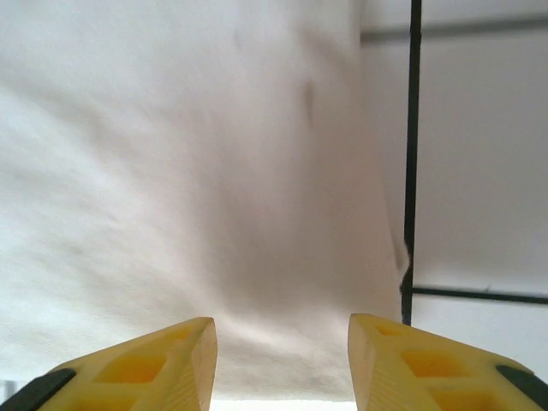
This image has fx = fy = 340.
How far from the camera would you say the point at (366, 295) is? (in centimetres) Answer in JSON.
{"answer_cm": 13.2}
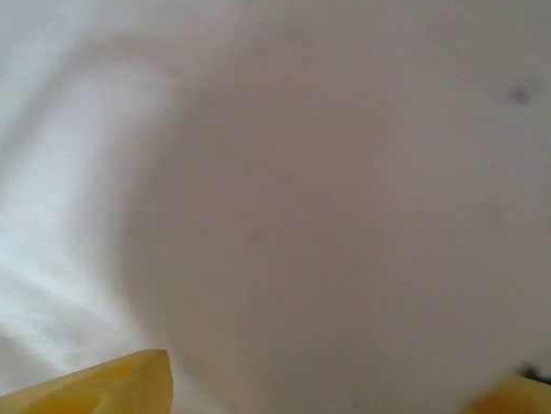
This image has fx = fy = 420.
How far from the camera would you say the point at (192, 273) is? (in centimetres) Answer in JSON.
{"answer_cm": 10.6}
